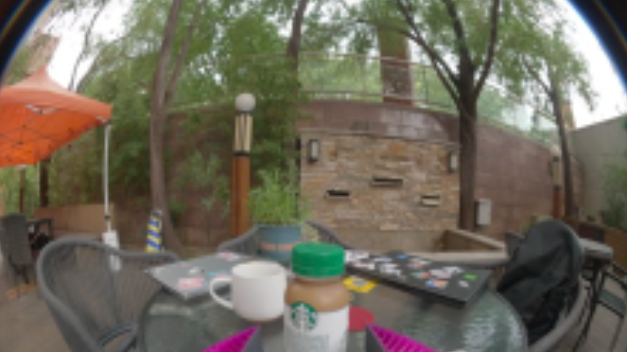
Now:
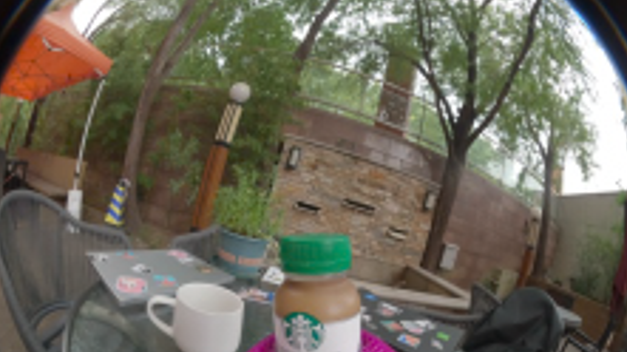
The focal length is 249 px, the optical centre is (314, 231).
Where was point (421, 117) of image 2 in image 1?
[425, 82]
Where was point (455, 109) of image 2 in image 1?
[454, 67]
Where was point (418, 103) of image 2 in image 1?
[418, 69]
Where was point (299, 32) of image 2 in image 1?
[284, 30]
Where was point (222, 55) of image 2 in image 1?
[217, 71]
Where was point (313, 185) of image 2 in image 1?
[338, 172]
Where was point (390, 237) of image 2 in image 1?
[423, 205]
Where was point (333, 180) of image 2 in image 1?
[356, 162]
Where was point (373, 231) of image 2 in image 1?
[405, 203]
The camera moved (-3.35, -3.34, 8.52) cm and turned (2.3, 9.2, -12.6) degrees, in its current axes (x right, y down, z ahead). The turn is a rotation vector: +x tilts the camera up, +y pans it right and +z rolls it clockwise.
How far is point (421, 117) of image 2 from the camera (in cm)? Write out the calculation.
Match in image 1: (425, 82)
Lens distortion: too large to triangulate
Depth: about 358.2 cm
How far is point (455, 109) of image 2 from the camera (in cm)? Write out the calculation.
Match in image 1: (454, 67)
Lens distortion: too large to triangulate
Depth: about 335.3 cm
